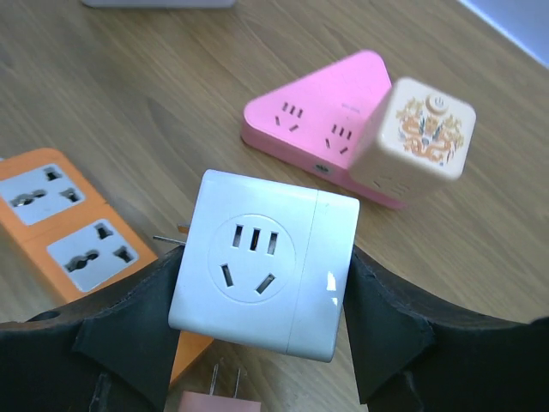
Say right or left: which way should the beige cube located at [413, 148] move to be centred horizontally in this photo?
left

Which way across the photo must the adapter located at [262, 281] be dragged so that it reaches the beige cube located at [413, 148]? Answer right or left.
right

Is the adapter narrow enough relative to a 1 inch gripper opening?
no

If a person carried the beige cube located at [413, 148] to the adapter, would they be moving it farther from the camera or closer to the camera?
closer

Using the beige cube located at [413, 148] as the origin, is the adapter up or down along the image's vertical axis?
down

